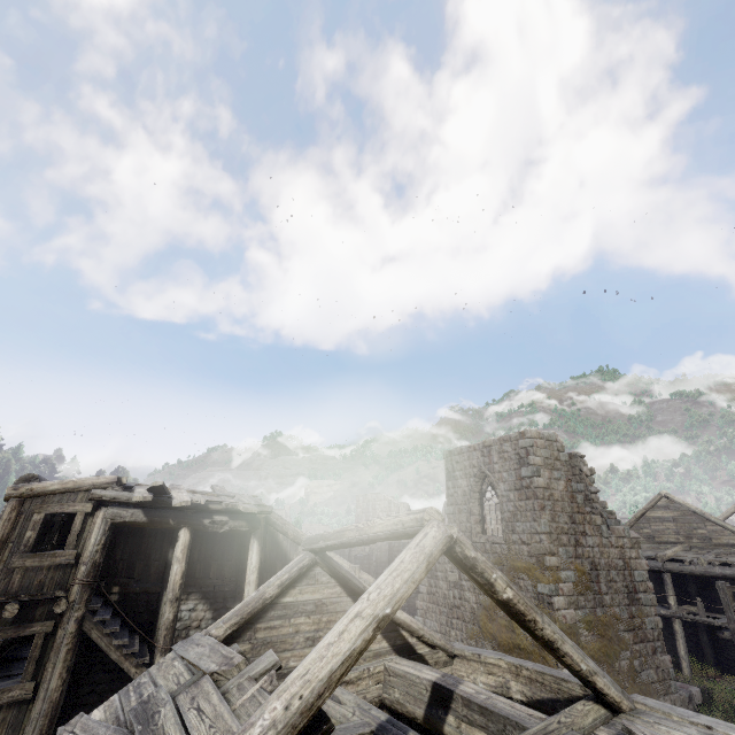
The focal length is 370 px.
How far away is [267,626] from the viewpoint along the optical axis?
7.96m

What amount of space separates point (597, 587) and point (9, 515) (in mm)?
19514

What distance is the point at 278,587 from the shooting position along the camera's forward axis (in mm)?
8250

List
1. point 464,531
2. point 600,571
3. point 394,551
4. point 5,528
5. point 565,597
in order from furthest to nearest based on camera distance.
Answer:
point 394,551
point 464,531
point 600,571
point 565,597
point 5,528

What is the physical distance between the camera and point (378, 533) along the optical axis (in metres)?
6.78

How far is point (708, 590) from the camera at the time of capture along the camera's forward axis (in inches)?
797

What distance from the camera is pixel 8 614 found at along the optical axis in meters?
8.80

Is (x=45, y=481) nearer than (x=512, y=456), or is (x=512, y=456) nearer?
(x=45, y=481)

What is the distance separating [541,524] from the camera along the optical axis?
14.2m

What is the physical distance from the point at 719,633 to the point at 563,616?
467 inches

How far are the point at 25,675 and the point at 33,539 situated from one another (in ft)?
10.1

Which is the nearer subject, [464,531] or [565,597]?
[565,597]

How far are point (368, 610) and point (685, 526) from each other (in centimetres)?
2671

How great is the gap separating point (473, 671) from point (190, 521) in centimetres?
906

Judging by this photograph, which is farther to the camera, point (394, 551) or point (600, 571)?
point (394, 551)

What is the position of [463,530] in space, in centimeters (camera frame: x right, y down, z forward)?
(470, 796, 1800)

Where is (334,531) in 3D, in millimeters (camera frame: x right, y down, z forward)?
(-742, 3712, 8336)

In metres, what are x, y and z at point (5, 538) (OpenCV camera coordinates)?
(-9.37, 4.41, 9.51)

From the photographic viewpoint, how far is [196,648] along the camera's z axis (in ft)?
20.6

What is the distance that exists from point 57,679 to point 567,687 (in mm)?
11850

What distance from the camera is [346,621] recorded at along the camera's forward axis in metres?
4.36

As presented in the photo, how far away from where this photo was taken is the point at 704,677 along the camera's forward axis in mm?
18344

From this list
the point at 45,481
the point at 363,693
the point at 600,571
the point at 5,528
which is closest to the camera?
the point at 363,693
